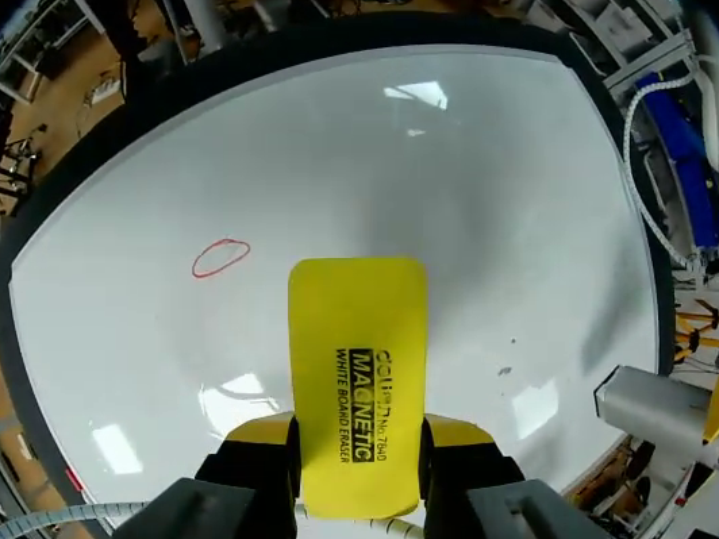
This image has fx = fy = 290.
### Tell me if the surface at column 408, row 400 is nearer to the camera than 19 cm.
yes

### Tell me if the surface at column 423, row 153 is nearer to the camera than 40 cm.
yes

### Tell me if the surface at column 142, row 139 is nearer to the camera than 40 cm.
yes

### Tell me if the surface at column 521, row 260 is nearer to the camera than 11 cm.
no

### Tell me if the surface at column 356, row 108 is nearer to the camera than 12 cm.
no

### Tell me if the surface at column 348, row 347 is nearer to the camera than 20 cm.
yes

